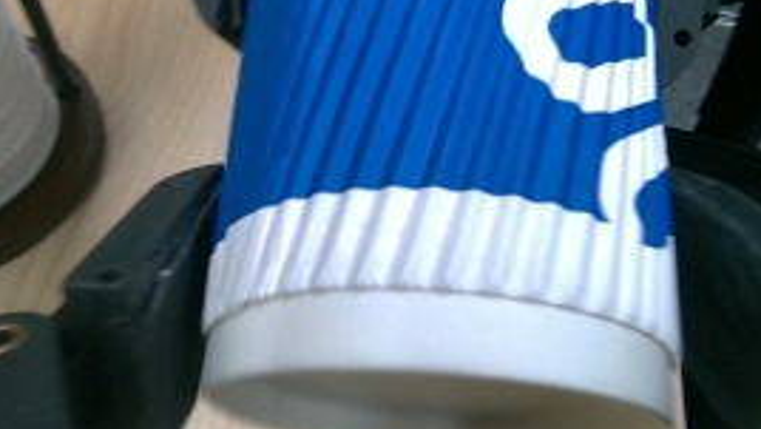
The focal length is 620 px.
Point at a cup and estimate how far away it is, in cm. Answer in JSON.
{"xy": [441, 296], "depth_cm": 5.7}
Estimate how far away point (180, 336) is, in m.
0.07
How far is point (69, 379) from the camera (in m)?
0.06
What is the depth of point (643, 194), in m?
0.07
